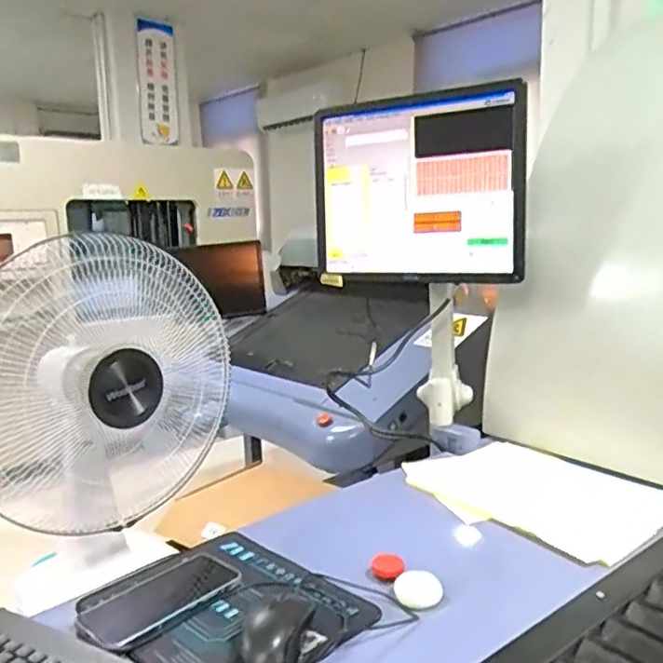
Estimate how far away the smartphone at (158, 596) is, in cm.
65.8
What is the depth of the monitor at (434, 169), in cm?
106.0
